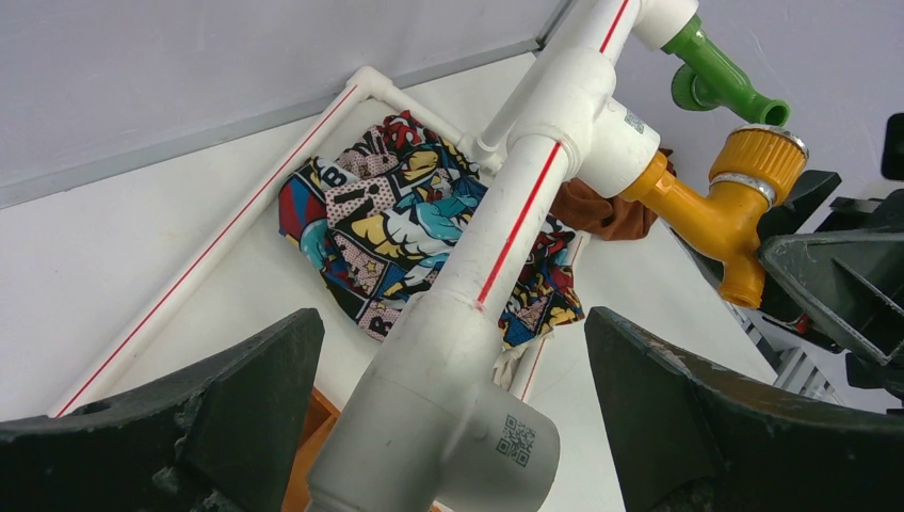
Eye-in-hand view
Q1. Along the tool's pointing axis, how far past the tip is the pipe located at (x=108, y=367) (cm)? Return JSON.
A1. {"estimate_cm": 10.5}

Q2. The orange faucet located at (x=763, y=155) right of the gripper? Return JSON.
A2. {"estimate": true}

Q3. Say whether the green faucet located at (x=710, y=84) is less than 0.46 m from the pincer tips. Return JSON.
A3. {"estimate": true}

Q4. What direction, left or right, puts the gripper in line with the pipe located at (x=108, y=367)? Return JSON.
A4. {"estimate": "left"}

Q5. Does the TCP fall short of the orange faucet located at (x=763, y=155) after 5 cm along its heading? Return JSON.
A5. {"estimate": true}

